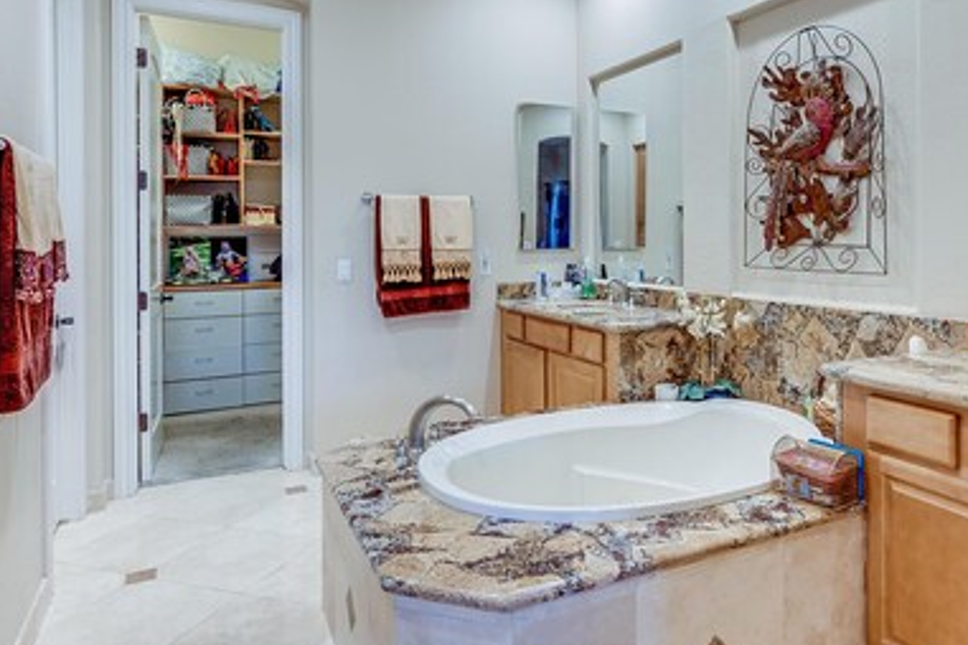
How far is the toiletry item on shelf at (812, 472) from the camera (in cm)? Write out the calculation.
Edge pixels: (775, 472), (863, 472)
Real size ≈ 24.3 cm
Apparent size = 863 - 775 = 88 px
Focal length ≈ 690 px
Distance = focal length · real size / apparent size = 690 · 24.3 / 88 = 190.5 cm
